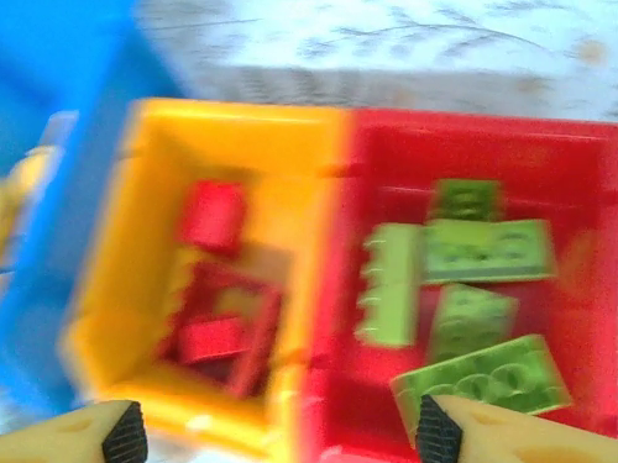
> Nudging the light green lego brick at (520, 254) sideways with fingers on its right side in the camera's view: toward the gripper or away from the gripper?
Toward the gripper.
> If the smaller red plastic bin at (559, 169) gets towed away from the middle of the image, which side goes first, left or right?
Right.
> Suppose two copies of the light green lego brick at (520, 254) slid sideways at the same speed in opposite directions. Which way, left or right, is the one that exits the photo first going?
Right.
